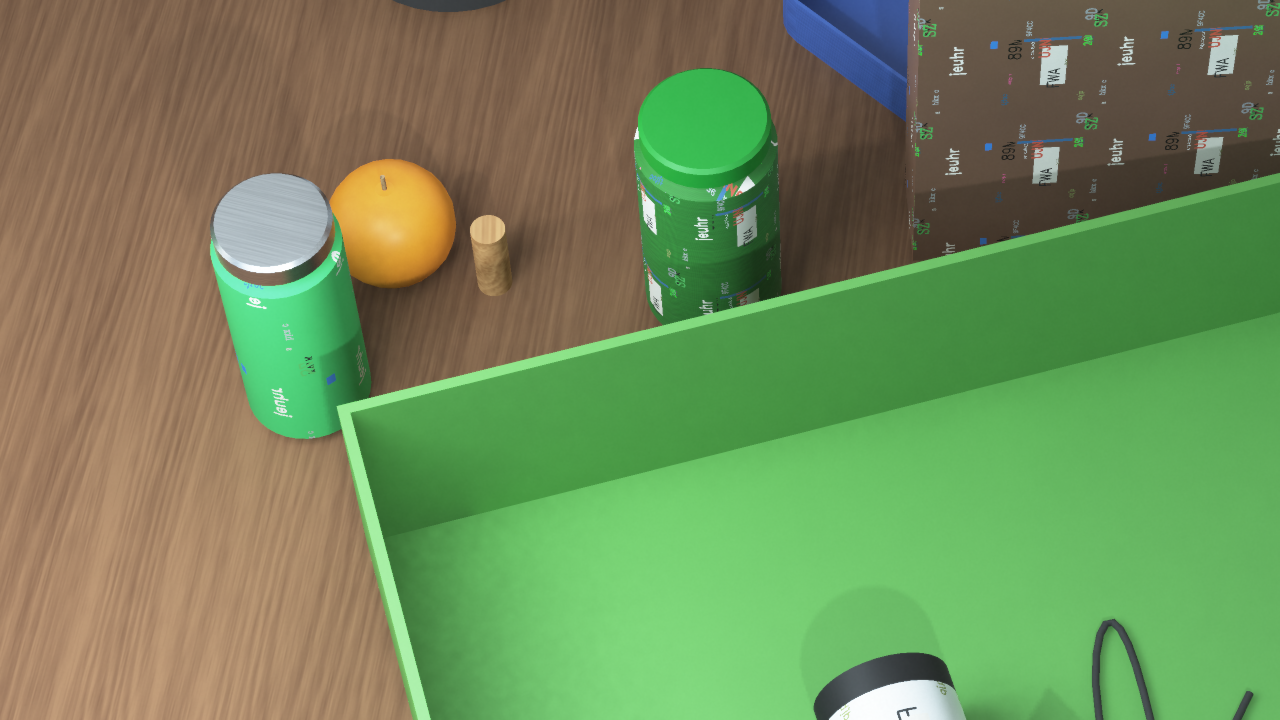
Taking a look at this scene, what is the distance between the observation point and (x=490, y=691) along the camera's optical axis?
5.634ft

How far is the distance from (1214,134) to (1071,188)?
0.258 feet

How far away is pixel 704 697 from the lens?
5.610 feet

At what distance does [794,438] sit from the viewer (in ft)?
5.864

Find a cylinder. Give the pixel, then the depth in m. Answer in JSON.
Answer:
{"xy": [491, 255], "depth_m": 1.816}

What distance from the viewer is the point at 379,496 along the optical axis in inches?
68.31

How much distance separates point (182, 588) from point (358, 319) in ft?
0.519

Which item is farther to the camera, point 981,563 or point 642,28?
point 642,28

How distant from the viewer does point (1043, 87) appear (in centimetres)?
172.7

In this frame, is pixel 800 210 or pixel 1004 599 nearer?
pixel 1004 599

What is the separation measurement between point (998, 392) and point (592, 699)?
0.866 feet

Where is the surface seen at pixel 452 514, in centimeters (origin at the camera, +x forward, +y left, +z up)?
(176.6, 9.3, -7.6)

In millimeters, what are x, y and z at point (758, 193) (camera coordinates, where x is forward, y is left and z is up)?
(1727, -57, 80)

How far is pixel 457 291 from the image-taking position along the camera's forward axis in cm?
185.0

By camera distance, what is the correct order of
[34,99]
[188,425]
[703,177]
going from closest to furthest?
[703,177] → [188,425] → [34,99]

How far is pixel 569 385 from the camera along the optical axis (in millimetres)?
1699

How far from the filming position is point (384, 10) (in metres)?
1.954

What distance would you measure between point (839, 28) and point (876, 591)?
34.8 centimetres
